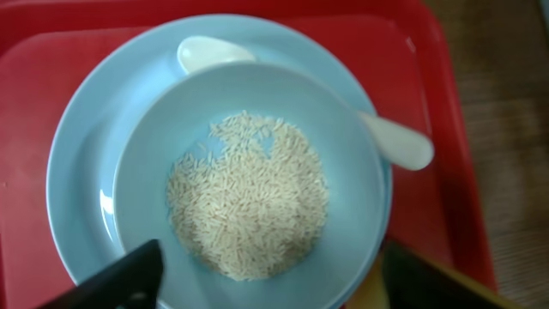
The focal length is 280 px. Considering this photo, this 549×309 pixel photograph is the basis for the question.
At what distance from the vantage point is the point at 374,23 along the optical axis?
0.648 ft

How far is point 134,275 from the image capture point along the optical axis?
0.075m

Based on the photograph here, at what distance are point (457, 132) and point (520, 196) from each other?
3.25 inches

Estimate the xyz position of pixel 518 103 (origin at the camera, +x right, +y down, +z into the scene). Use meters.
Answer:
(0.191, -0.041, 0.216)

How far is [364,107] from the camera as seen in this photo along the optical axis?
0.164 metres

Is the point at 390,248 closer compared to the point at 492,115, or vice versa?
the point at 390,248

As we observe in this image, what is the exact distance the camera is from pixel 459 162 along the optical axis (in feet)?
0.603

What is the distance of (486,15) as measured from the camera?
219 millimetres

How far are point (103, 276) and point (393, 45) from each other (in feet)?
0.696

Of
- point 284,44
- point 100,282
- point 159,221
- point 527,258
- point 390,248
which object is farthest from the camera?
point 527,258

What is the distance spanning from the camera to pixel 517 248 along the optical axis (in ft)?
0.667

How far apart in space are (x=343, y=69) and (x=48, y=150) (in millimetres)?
176

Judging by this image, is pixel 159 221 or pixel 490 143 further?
pixel 490 143

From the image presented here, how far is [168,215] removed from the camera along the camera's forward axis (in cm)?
14.9

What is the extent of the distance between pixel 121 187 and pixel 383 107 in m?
0.166

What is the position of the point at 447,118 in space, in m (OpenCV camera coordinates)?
(0.117, -0.025, 0.188)

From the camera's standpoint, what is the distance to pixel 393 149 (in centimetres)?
15.5
